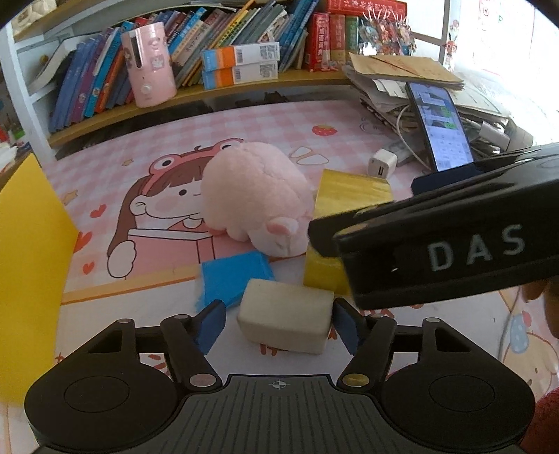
depth at the pink plush toy @ (251, 205)	0.180m
the cream foam block @ (285, 320) z distance from camera	0.140m
measured depth of the blue cloth @ (233, 281)	0.190m
farthest of the yellow tape roll @ (349, 202) and the spot at pixel (456, 51)	the spot at pixel (456, 51)
range to the spot at pixel (440, 97)	0.286m
the spot at pixel (281, 364) camera range	0.160m
depth to the spot at pixel (94, 114)	0.434m
